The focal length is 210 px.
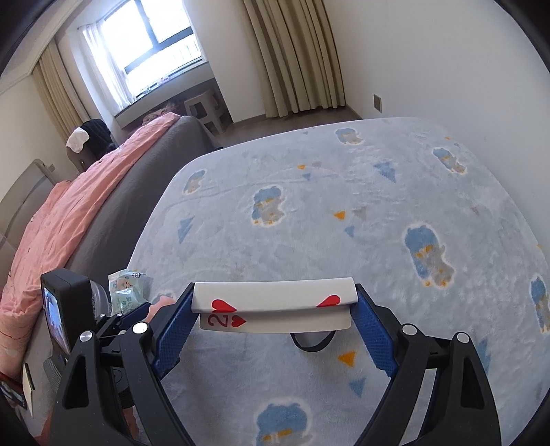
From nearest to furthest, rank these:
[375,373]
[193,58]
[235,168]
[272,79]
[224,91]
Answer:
[375,373] < [235,168] < [272,79] < [224,91] < [193,58]

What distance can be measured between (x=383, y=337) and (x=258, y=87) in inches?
78.39

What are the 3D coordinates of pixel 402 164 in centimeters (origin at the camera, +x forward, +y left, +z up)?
(29.4, -21.1, 10.8)

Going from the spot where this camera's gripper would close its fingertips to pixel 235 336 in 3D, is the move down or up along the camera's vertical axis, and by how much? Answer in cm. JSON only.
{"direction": "down", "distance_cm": 7.4}

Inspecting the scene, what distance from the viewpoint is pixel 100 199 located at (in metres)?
0.492

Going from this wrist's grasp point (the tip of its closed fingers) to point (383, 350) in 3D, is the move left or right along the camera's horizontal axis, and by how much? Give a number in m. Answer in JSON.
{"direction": "right", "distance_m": 0.041}

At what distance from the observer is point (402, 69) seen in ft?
1.776

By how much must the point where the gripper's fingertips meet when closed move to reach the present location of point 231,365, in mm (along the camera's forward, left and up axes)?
(47, 45, -99)

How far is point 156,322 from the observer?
72mm

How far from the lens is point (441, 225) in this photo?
0.206 metres

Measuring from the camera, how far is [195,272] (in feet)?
0.871

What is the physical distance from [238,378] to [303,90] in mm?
1865

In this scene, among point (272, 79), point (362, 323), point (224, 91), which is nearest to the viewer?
point (362, 323)

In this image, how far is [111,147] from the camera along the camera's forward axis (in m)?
1.428

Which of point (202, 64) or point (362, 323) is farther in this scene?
point (202, 64)

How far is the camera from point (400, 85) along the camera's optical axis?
0.618m

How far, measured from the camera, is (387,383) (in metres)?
0.126

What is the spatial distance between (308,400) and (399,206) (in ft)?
0.823

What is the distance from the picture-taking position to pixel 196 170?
1.532 ft

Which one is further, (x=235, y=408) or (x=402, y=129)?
(x=402, y=129)

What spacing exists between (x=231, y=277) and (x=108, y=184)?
0.636m

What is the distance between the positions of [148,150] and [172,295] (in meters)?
0.726

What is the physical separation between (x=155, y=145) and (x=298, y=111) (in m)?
1.403

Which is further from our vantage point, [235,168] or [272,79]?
[272,79]

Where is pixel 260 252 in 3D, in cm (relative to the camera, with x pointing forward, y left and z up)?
(26.0, 1.9, -2.8)

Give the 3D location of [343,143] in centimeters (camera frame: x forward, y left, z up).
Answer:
(37.6, -13.3, 17.0)

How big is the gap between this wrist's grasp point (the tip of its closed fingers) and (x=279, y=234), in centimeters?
14.5
